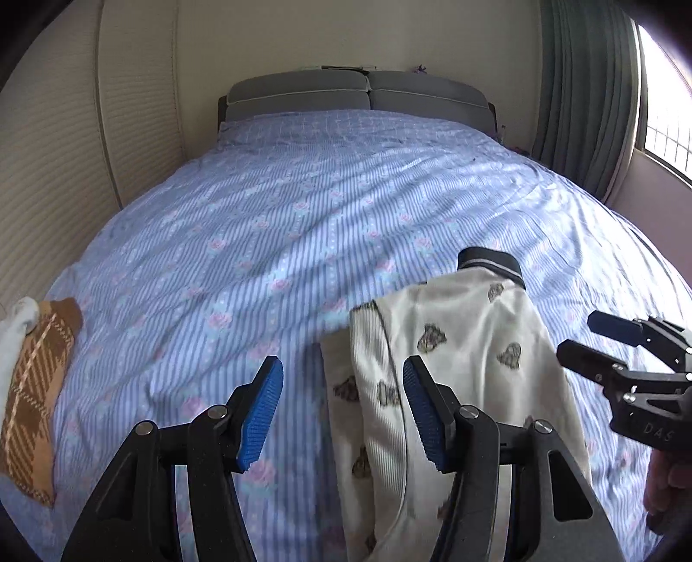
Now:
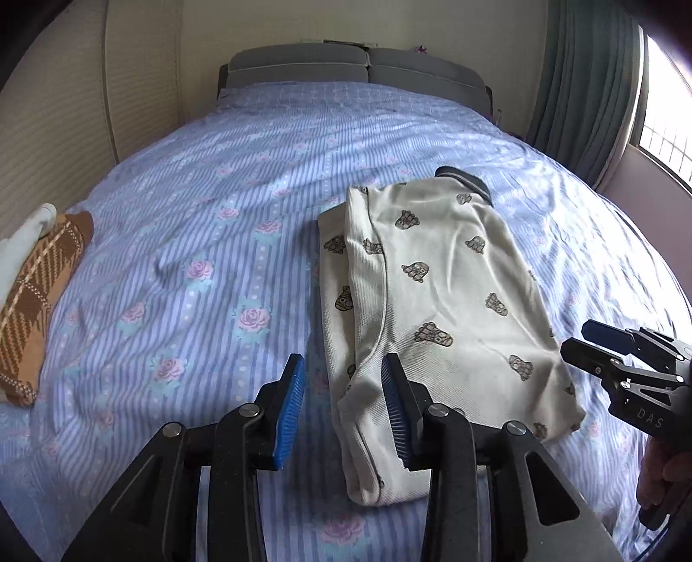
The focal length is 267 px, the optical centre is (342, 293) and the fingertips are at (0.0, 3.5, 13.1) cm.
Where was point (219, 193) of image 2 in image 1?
[210, 280]
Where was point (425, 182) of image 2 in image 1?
[449, 278]
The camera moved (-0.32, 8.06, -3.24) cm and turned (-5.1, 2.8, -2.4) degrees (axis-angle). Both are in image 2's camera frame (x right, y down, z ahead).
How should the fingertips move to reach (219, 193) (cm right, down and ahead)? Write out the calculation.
Same point in image 1: (210, 280)
Lens distortion: too large to triangulate
Depth ≈ 27.9 cm
Right of the camera ≈ -14.8 cm
Down from the camera ≈ -12.0 cm
From the fingertips = (right, down, depth) − fingertips = (-14.8, -12.0, 27.9) − (0.0, 3.5, 13.1) = (-14.8, -15.5, 14.8) cm
If I closed now, would that point be between the fingertips? no
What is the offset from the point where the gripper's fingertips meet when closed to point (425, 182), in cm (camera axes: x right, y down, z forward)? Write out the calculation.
Same point in image 1: (449, 278)
Lens distortion: too large to triangulate
Depth ≈ 22.7 cm
Right of the camera ≈ 7.9 cm
Down from the camera ≈ -10.5 cm
From the fingertips = (right, down, depth) − fingertips = (7.9, -10.5, 22.7) − (0.0, 3.5, 13.1) = (7.9, -14.0, 9.6) cm
If I closed now, would that point be between the fingertips? no
